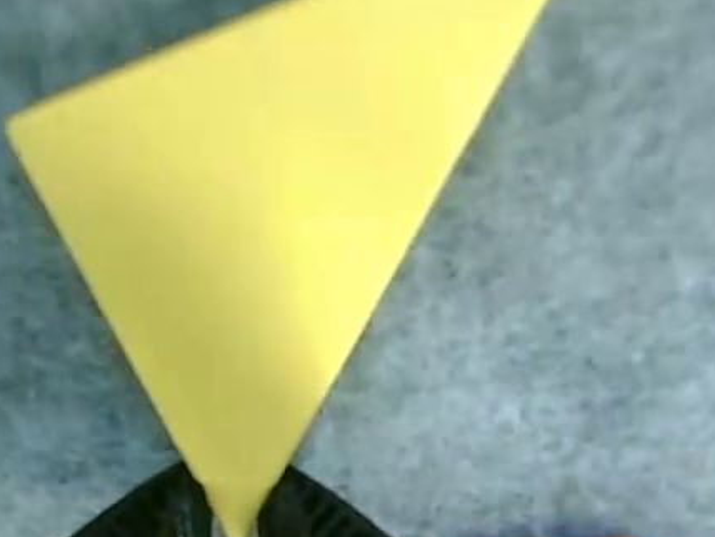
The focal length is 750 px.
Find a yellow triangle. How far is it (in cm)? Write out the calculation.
Location: (237, 185)
Edges: (105, 77), (407, 246)
Size in pixels = √((407 − 105)² + (246 − 77)²) = 346 px
Actual size ≈ 4.2 cm
Depth = focal length × actual size / size in pixels = 750 × 4.2 / 346 = 9.1 cm
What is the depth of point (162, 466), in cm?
11.8
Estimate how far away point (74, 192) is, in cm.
9.3
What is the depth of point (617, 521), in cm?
12.0
